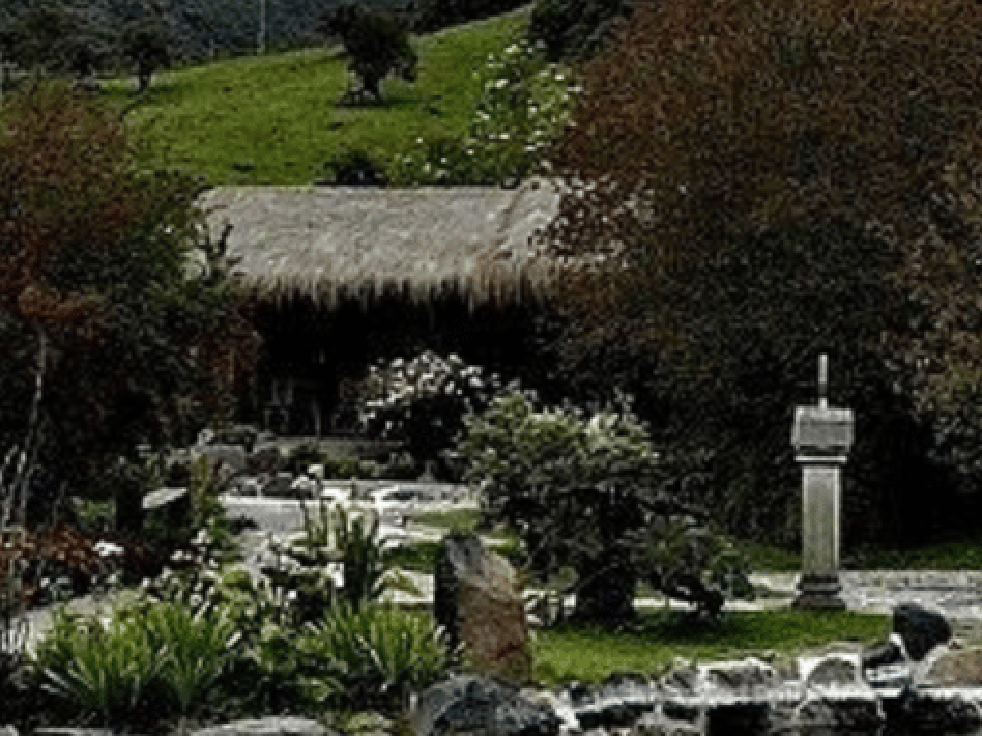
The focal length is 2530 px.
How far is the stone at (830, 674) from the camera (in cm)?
1581.2
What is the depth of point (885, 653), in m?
15.96
